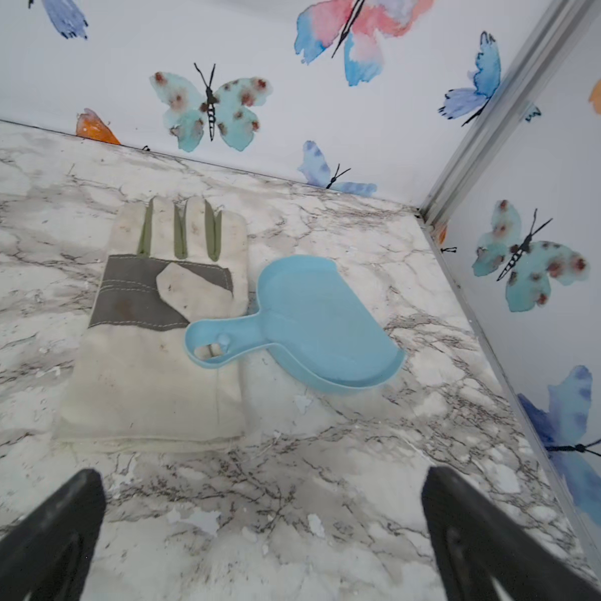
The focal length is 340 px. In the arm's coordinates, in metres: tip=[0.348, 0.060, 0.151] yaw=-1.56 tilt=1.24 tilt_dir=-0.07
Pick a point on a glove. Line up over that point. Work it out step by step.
Glove: pixel (156, 338)
Spot straight below the gripper: (202, 570)
Offset right in the picture ≈ -0.055 m
Offset up in the picture ≈ 0.139 m
Picture right, in the arm's axes = (cos(yaw), sin(yaw)) = (cos(-1.56), sin(-1.56)) = (0.011, -1.000)
Picture up, in the arm's axes = (-sin(yaw), cos(yaw)) = (1.000, 0.011)
Move = offset right · picture right + offset up · picture up = -0.055 · (0.011, -1.000) + 0.139 · (1.000, 0.011) = (0.138, 0.057) m
New position = tip + move = (0.348, 0.060) + (0.138, 0.057) = (0.486, 0.117) m
Length of the move = √(0.138² + 0.057²) = 0.149 m
Lined up to begin with (within 0.02 m)? 0.149 ≥ 0.02, so no
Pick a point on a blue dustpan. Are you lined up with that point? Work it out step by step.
Blue dustpan: pixel (317, 322)
Spot straight below the gripper: (202, 570)
Offset right in the picture ≈ 0.085 m
Offset up in the picture ≈ 0.173 m
Picture right, in the arm's axes = (cos(yaw), sin(yaw)) = (cos(-1.56), sin(-1.56)) = (0.011, -1.000)
Picture up, in the arm's axes = (-sin(yaw), cos(yaw)) = (1.000, 0.011)
Move = offset right · picture right + offset up · picture up = 0.085 · (0.011, -1.000) + 0.173 · (1.000, 0.011) = (0.174, -0.083) m
New position = tip + move = (0.348, 0.060) + (0.174, -0.083) = (0.522, -0.023) m
Length of the move = √(0.174² + (-0.083)²) = 0.193 m
Lined up (within 0.02 m)? 0.193 ≥ 0.02, so no
